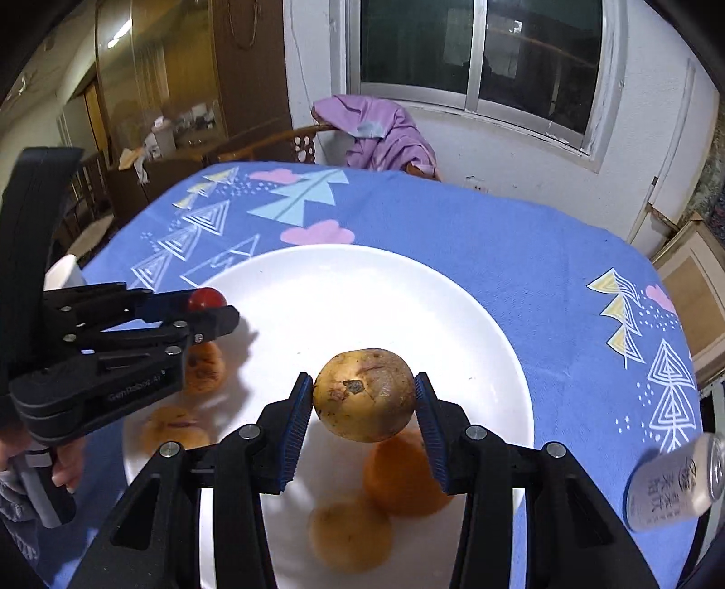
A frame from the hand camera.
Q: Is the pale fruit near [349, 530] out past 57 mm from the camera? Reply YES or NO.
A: YES
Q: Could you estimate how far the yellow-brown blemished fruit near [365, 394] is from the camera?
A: About 107 mm
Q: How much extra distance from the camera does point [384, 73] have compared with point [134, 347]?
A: About 828 mm
